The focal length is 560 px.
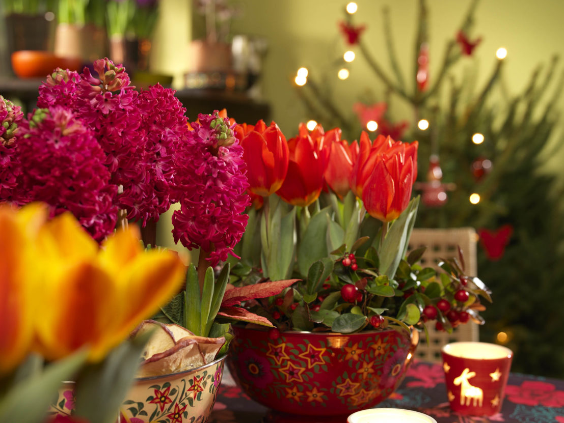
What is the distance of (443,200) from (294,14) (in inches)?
56.5

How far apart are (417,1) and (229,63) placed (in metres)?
0.87

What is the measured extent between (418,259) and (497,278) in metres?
1.65

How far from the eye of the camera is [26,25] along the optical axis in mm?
2149

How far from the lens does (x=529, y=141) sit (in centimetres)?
203

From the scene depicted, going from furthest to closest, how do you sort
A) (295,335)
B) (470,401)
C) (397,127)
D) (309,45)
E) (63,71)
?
(309,45) > (397,127) > (470,401) > (295,335) > (63,71)

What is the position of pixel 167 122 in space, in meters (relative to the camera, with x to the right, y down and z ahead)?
(-0.09, -0.07, 0.46)

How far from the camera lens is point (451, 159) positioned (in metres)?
2.08

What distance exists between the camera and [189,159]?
402mm

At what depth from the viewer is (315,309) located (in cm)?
54

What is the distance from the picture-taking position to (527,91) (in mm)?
1935

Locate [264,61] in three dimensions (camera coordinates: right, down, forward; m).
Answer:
(-0.09, -0.74, 2.75)

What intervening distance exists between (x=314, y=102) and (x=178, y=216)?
2.34 metres

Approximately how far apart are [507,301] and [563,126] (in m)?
0.75

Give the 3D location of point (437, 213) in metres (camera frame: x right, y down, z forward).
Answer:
(0.54, 0.01, 1.96)

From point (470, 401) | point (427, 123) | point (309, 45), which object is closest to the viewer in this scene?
point (470, 401)

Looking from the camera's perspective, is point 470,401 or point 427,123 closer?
point 470,401

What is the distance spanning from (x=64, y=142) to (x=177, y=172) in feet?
0.34

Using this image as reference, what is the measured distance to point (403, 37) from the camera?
2482 millimetres

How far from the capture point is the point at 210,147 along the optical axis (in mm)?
401

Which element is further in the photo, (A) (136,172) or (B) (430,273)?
(B) (430,273)

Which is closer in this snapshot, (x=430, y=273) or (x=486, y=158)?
(x=430, y=273)

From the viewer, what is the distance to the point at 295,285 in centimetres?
55
